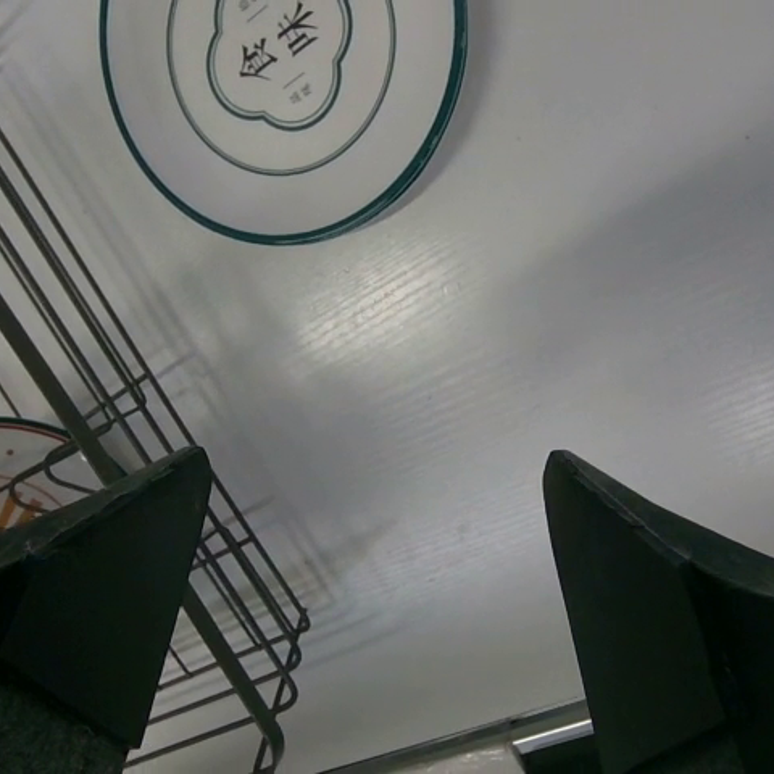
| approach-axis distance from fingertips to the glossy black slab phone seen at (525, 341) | no glossy black slab phone in this image |
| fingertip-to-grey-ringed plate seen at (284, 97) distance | 23 centimetres |
